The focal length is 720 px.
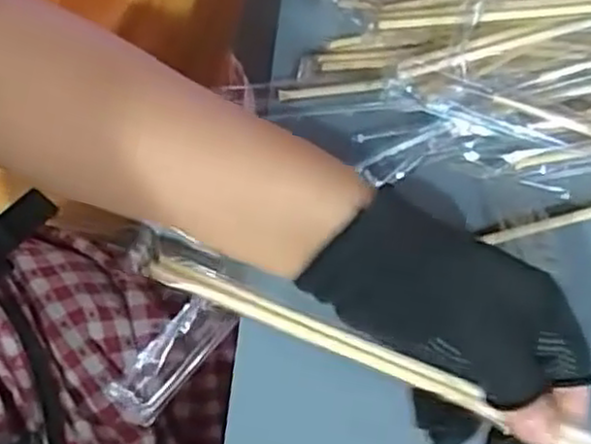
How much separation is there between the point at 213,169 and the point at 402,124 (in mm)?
149

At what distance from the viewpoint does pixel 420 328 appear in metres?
0.288

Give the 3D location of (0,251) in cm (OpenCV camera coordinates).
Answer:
(-19.5, 1.9, 46.2)

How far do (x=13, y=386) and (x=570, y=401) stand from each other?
0.959 feet

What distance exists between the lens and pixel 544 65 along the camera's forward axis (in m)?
0.411

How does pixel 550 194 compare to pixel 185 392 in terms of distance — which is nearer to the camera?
pixel 550 194

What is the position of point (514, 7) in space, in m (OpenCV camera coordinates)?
(0.119, -0.116, 0.403)

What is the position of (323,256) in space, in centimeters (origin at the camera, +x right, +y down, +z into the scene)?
(1.2, 1.5, 30.2)

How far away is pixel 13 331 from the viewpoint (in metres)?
0.419

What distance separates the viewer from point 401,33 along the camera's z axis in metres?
0.417

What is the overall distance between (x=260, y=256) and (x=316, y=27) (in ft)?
0.592

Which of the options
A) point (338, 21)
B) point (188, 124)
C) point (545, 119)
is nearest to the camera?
point (188, 124)

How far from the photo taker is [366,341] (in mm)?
325

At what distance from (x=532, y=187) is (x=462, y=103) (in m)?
0.059

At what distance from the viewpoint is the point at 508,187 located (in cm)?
39.8

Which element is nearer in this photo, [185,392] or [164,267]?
[164,267]

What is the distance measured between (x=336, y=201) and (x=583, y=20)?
8.14 inches

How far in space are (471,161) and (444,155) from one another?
0.014m

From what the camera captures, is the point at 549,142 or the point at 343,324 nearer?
the point at 343,324

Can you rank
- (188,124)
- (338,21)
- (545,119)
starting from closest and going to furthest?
(188,124)
(545,119)
(338,21)

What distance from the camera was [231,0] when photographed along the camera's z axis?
675 mm

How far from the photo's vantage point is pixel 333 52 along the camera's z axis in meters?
0.429

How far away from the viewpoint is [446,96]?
0.407 metres
